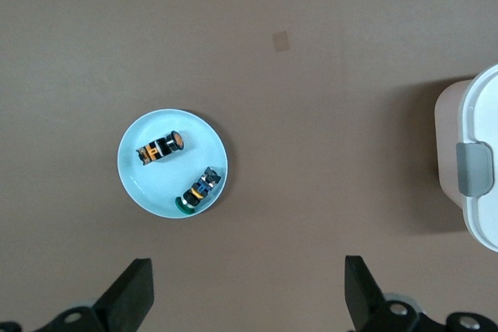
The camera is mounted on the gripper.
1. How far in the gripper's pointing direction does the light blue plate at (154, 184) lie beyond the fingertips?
about 39.2 cm
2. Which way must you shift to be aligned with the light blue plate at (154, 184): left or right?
left
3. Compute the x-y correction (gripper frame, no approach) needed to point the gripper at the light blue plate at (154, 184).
left by 19.2 cm, down by 4.9 cm
